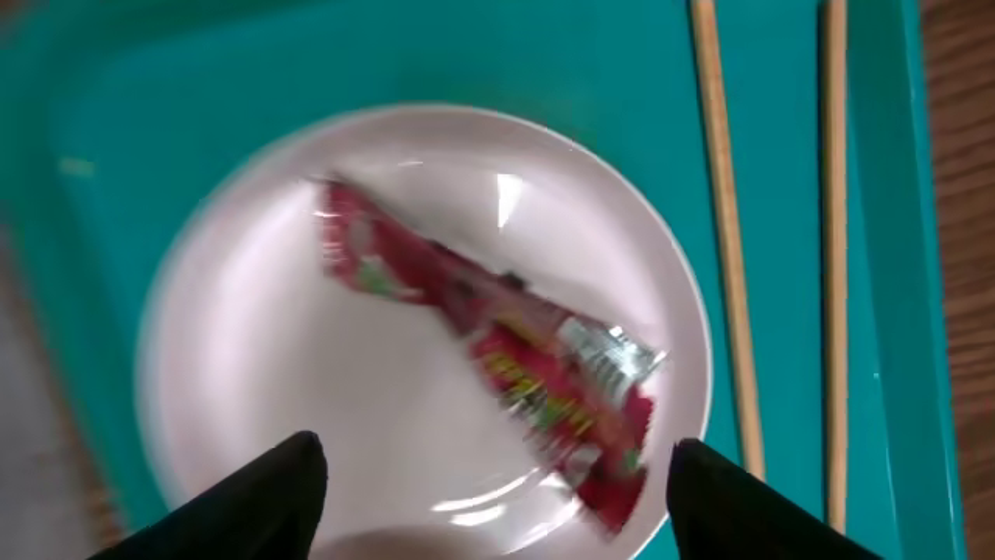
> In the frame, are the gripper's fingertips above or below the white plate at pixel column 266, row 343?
below
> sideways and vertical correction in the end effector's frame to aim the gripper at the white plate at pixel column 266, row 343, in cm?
left: 8.1 centimetres; down: 2.5 centimetres
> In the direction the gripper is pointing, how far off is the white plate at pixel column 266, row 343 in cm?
approximately 7.9 centimetres
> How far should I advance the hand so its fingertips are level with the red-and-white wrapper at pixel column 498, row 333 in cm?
approximately 5.7 centimetres
